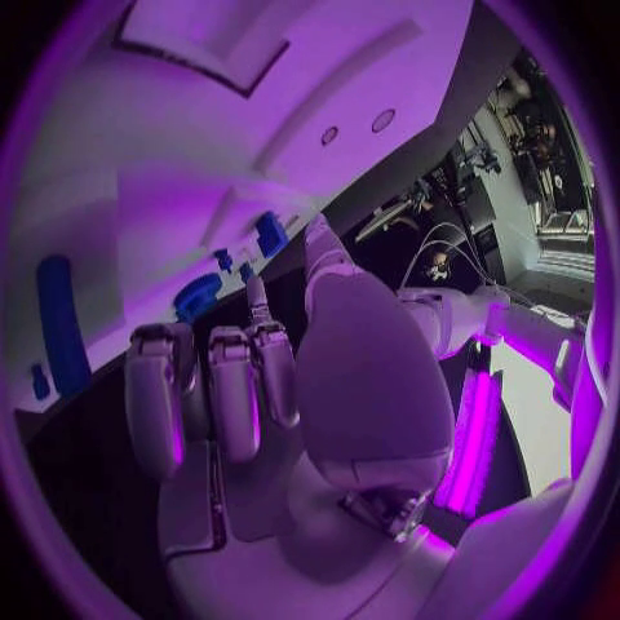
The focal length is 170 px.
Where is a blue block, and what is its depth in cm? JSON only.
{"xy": [271, 235], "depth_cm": 13.4}
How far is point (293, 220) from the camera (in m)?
0.183
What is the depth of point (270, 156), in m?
0.083
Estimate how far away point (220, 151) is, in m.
0.065
